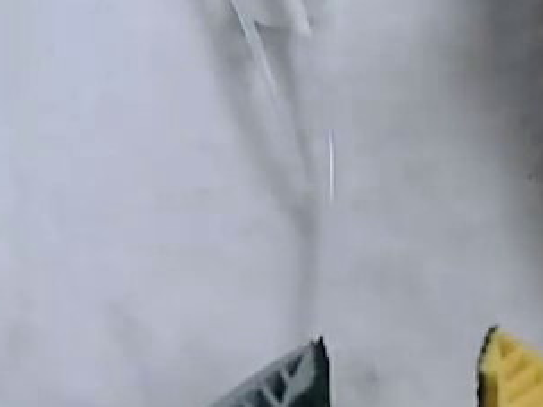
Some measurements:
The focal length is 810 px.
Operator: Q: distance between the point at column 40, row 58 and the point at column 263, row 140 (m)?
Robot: 0.068 m
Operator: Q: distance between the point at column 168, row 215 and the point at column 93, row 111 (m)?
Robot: 0.037 m
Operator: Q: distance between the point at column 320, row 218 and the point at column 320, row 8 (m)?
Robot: 0.057 m
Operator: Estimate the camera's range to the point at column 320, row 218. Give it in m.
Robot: 0.189 m
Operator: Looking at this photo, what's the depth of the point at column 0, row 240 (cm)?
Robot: 20.7 cm
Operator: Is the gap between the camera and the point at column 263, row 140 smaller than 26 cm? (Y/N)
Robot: Y
